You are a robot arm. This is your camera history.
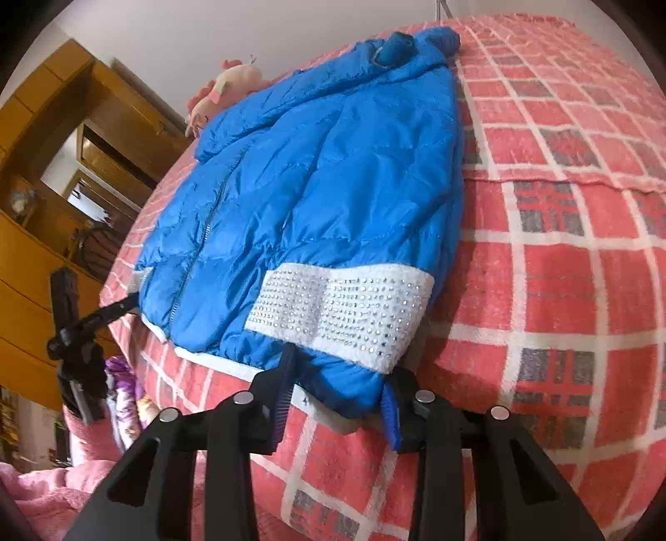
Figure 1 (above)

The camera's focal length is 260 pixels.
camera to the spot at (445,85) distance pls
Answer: 16.3 centimetres
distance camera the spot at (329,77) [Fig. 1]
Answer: 24.2 centimetres
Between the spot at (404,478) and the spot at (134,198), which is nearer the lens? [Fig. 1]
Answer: the spot at (404,478)
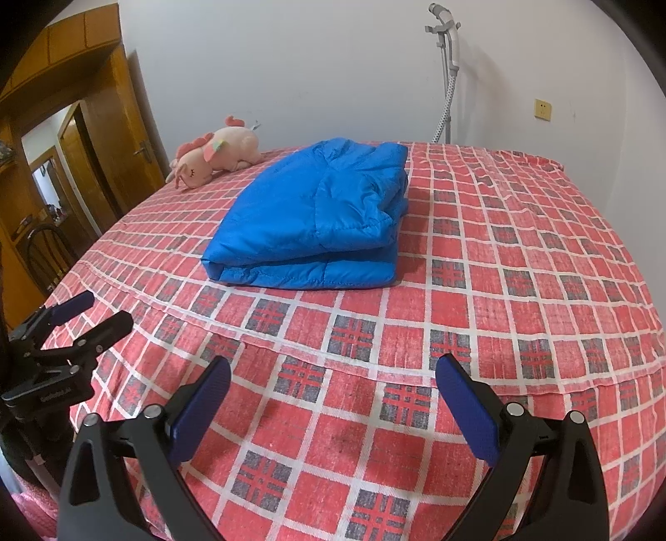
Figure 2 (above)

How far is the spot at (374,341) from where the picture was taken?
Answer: 23.3 centimetres
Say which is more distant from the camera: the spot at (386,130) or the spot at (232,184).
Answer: the spot at (386,130)
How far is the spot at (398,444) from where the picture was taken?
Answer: 16.3 centimetres
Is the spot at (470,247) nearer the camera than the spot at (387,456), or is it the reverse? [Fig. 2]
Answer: the spot at (387,456)
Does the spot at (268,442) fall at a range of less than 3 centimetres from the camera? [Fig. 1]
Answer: no
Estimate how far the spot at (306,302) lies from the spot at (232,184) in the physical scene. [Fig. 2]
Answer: 50.3 centimetres
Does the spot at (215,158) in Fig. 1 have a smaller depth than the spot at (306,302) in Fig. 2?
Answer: no
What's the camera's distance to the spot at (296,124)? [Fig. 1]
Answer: 23.2 centimetres
